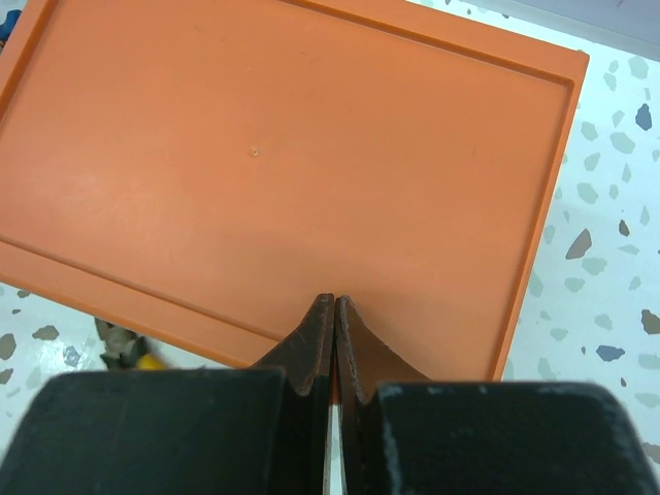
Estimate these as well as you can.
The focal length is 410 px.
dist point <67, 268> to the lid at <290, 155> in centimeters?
9.6cm.
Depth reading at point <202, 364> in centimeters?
29.5cm.
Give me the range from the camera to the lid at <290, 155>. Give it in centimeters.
16.2cm.
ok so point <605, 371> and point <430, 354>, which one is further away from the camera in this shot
Point <605, 371>.
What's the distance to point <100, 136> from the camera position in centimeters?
16.3cm.
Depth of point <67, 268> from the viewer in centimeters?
15.4cm.
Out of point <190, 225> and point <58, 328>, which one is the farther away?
Point <58, 328>.
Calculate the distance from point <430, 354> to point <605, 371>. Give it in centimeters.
21.6cm.
